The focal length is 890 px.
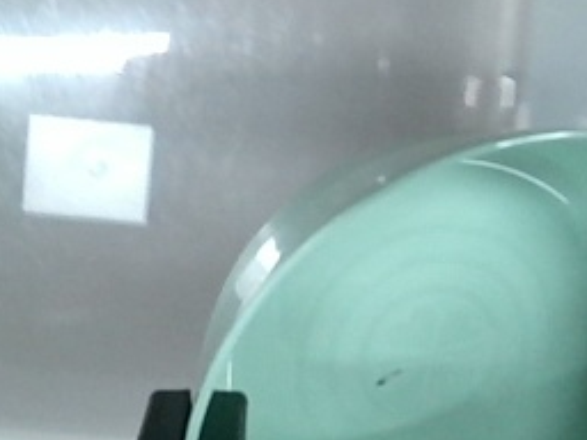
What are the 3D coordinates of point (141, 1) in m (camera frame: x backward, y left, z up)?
(-0.310, 0.054, 0.078)

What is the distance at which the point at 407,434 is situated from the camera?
19.9cm

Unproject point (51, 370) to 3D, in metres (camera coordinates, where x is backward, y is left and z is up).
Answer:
(-0.331, 0.090, -0.055)

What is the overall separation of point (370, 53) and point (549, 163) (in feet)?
0.501

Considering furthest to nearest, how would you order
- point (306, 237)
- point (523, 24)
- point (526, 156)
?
1. point (523, 24)
2. point (526, 156)
3. point (306, 237)

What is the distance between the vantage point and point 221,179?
32.3cm

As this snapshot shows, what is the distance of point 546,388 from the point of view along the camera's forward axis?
0.199 metres

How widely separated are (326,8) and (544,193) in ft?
0.497

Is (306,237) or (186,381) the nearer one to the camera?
(306,237)

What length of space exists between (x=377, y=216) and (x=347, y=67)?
147mm

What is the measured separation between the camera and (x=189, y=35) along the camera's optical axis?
12.34 inches

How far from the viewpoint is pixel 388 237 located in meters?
0.185

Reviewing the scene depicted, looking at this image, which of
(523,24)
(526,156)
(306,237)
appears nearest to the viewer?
(306,237)

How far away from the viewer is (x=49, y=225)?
32.2cm

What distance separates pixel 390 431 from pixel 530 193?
60 mm

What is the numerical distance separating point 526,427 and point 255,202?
0.150m

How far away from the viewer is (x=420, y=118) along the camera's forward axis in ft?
1.067

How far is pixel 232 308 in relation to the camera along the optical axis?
15.1cm

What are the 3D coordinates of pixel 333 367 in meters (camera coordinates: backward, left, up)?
(-0.191, -0.008, -0.031)

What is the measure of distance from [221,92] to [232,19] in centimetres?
2.7

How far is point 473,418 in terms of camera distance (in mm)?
199

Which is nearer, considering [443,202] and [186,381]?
[443,202]

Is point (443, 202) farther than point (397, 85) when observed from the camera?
No
